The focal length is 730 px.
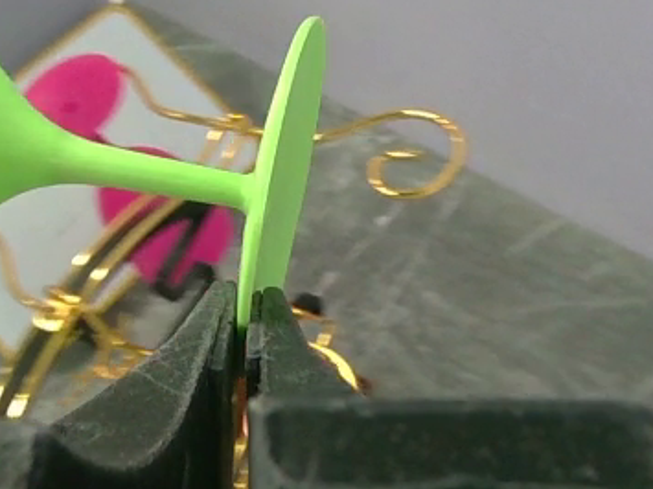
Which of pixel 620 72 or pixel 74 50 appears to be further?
pixel 74 50

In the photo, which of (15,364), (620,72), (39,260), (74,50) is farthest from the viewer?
(74,50)

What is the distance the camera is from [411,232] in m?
0.644

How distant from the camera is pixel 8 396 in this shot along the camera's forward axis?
0.945ft

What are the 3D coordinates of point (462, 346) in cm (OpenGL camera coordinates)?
(10.5, -7.9, -57.7)

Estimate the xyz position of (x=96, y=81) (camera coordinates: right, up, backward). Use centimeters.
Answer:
(-13.4, 9.5, -41.0)

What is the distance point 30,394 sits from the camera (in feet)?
0.950

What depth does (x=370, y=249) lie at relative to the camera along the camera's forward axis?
0.640 metres

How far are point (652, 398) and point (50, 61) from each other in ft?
1.874

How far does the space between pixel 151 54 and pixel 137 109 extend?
28.8cm

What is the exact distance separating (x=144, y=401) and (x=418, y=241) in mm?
562

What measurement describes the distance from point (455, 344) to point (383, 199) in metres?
0.157

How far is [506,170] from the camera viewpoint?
0.641 m

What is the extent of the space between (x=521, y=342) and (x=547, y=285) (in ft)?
0.182

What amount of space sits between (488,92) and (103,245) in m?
0.372

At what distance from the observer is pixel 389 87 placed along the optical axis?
2.196 ft

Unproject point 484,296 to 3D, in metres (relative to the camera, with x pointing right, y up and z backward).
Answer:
(0.127, -0.042, -0.598)

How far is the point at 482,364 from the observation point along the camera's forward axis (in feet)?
1.860

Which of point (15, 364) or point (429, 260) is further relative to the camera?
point (429, 260)

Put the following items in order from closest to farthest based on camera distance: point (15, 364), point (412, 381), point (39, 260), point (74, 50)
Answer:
point (15, 364), point (412, 381), point (39, 260), point (74, 50)

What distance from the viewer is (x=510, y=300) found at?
1.948ft

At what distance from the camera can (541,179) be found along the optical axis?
61.8cm

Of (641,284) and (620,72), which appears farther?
(641,284)
